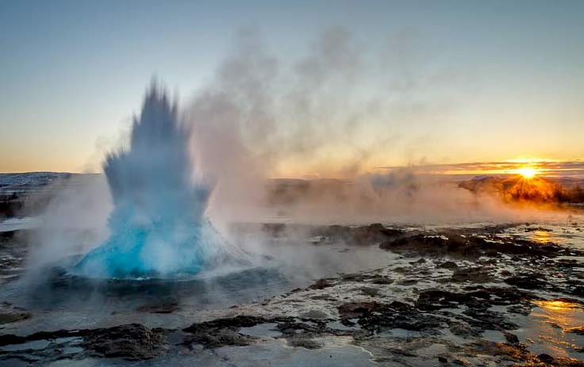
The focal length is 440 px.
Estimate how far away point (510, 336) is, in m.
5.76
